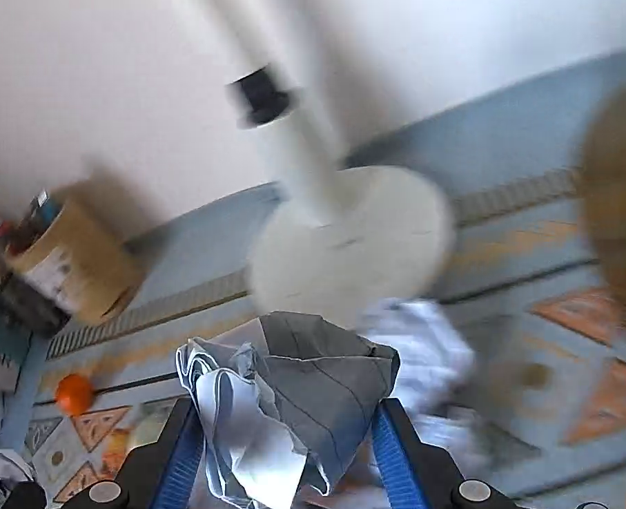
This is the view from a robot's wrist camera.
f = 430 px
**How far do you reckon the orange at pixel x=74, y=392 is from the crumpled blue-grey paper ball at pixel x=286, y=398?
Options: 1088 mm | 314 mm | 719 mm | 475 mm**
314 mm

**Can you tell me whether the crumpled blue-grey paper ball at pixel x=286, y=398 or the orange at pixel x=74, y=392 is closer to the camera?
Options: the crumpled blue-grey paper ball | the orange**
the crumpled blue-grey paper ball

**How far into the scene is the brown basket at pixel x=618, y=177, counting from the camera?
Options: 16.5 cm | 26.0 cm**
26.0 cm

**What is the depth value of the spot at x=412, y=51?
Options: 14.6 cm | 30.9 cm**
30.9 cm

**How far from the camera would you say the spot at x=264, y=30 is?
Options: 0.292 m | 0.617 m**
0.292 m

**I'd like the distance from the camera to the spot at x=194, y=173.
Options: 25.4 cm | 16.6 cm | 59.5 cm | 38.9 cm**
38.9 cm

